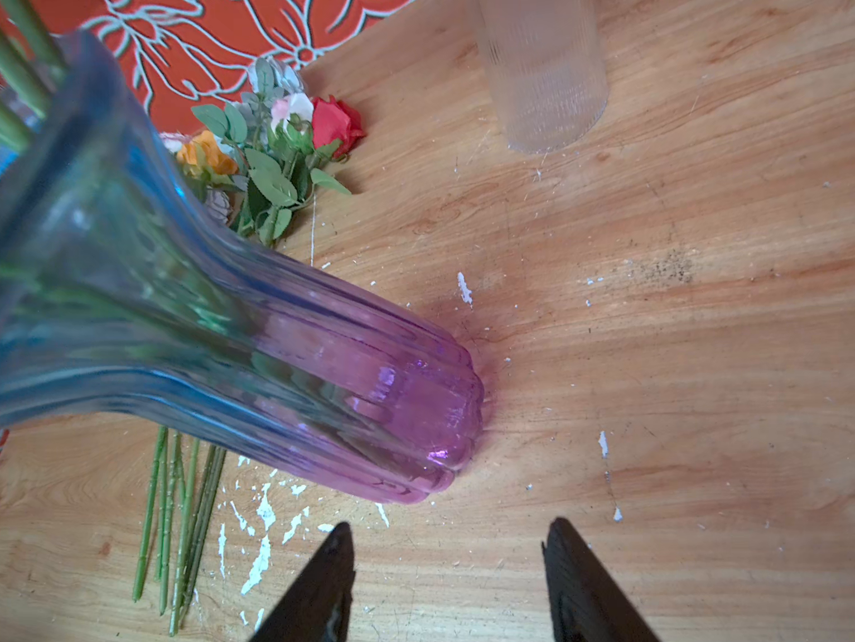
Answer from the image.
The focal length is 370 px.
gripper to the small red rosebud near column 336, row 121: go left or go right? Left
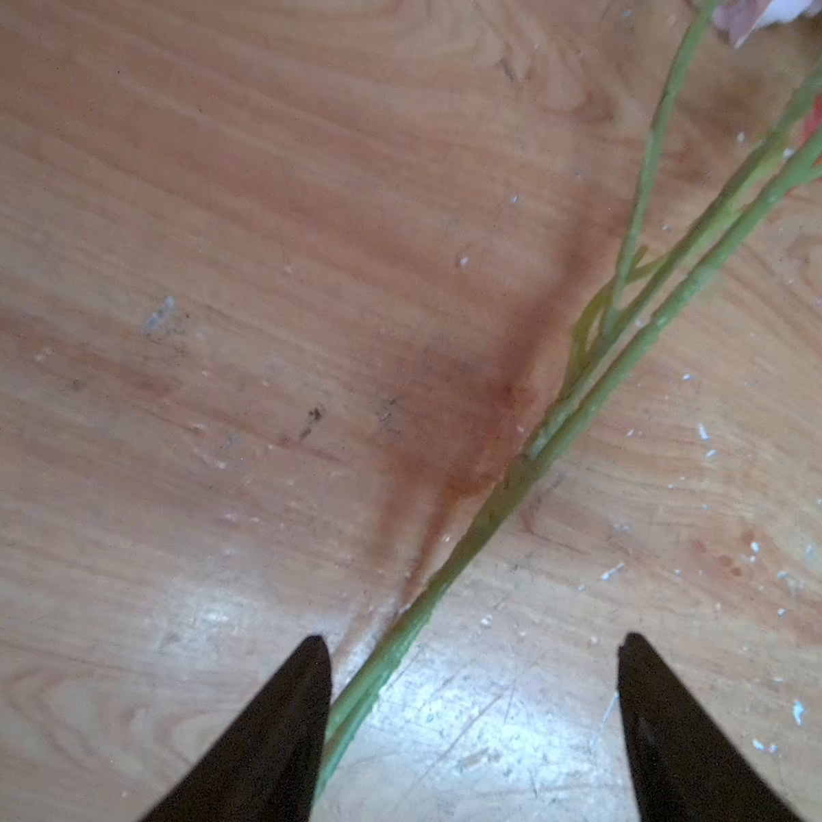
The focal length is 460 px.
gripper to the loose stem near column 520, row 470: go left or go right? Right
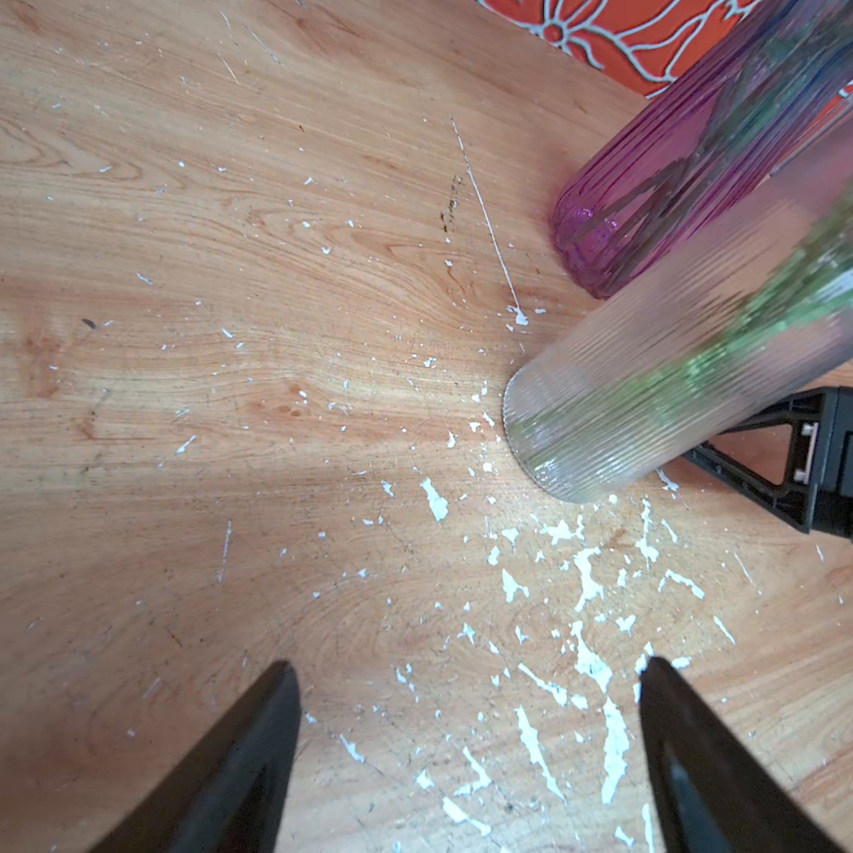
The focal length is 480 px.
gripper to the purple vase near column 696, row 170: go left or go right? Right
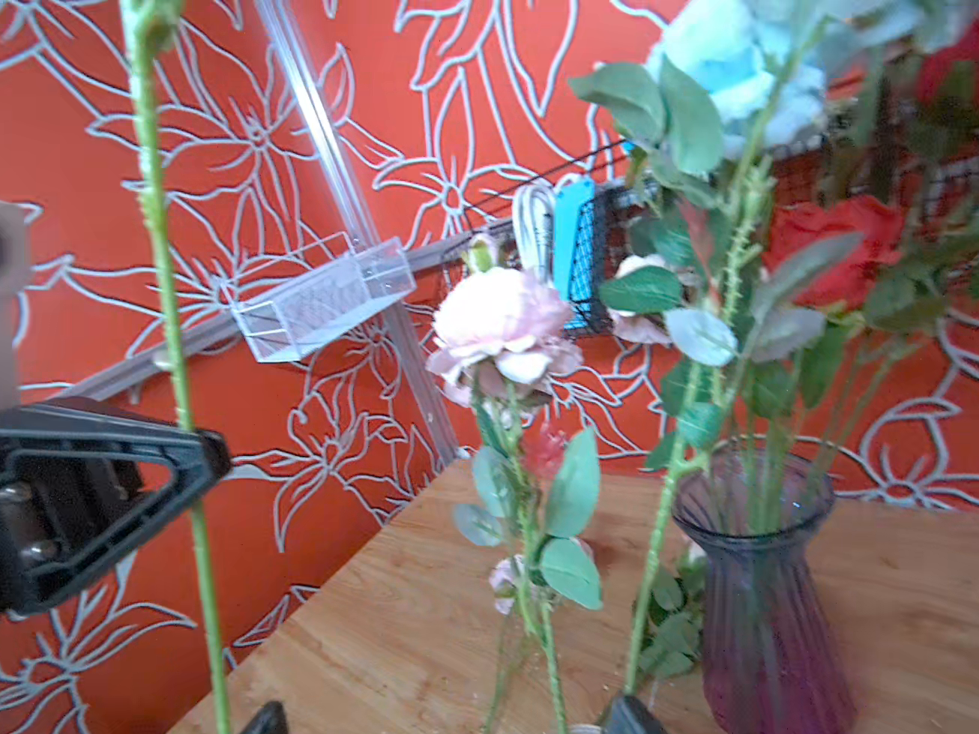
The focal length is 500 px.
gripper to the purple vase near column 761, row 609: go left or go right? Right
